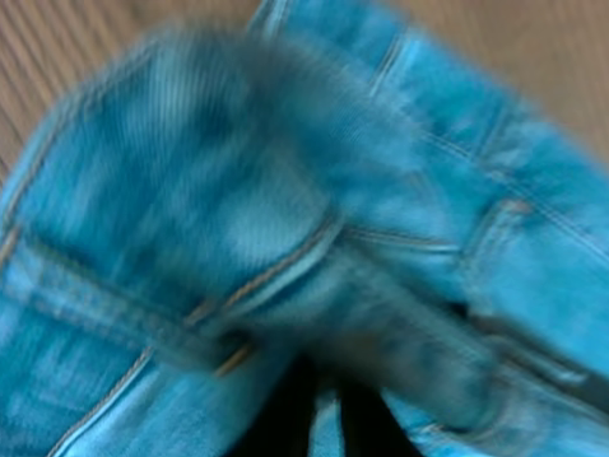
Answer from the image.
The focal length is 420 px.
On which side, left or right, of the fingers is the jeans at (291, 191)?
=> Left.
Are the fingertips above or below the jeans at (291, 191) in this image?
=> Below.
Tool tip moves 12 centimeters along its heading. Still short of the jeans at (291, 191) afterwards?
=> No.
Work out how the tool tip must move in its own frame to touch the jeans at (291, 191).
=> Left: 1.3 centimeters, then up: 2.1 centimeters, then forward: 6.3 centimeters.
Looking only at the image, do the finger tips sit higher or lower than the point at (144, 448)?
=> Higher.
